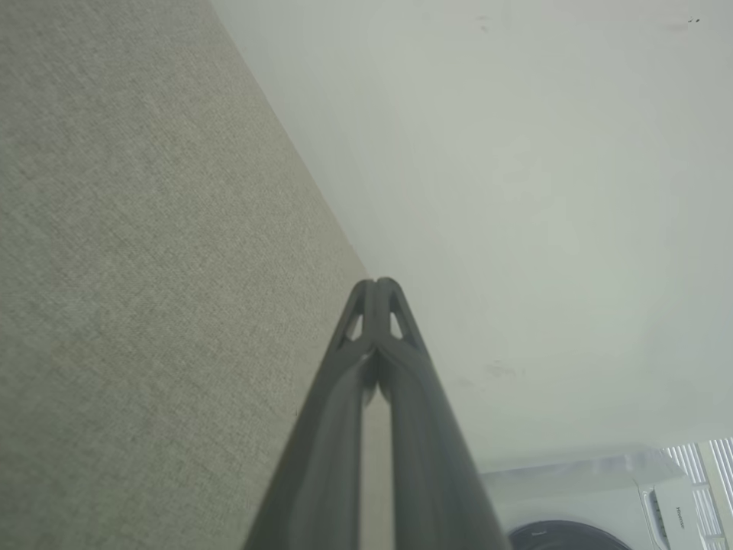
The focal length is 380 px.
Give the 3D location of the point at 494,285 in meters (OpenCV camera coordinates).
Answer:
(0.252, 0.020, 0.723)

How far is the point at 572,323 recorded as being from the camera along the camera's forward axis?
2.495 feet

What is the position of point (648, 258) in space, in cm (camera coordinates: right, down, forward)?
(52.3, -3.0, 65.1)

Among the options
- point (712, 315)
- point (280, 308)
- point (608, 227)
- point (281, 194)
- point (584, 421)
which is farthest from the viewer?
point (584, 421)

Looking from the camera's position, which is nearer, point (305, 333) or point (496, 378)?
point (305, 333)

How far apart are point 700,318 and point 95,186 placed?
3.263 feet

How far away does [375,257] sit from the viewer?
715mm

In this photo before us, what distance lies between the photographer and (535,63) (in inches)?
19.25

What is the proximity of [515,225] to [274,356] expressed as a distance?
526 millimetres

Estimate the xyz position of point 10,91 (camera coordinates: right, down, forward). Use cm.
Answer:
(-14.3, -7.4, 15.0)

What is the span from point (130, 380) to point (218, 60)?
259mm

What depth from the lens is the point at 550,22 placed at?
458 millimetres

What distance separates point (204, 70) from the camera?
0.280 metres

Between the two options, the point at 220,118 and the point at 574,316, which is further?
the point at 574,316

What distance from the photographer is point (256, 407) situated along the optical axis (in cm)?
22.3

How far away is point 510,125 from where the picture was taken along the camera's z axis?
542mm

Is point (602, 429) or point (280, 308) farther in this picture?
point (602, 429)

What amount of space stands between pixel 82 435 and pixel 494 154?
0.582 meters

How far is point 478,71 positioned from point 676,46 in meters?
0.271

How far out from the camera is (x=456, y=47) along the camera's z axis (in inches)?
19.30

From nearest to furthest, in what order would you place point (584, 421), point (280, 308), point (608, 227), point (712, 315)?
point (280, 308) < point (608, 227) < point (712, 315) < point (584, 421)

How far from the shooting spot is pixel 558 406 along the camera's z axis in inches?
36.63

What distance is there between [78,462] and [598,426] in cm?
114.2
